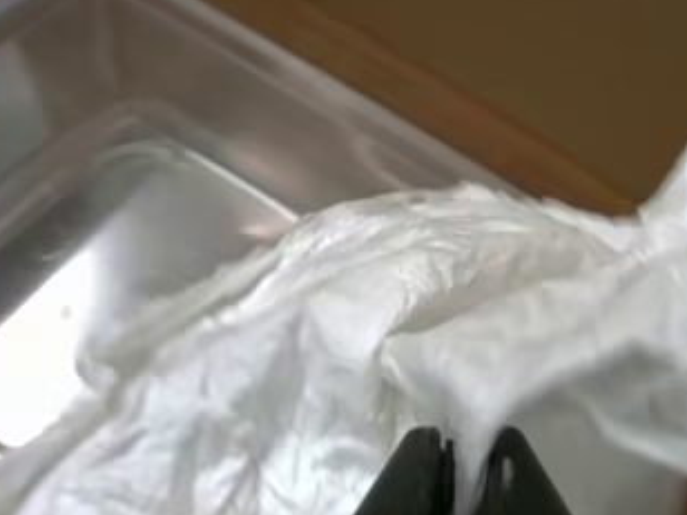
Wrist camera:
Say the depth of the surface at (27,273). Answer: about 357 mm
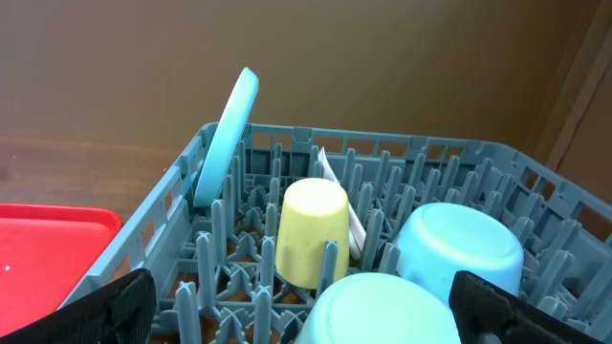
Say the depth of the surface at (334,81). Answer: about 579 mm
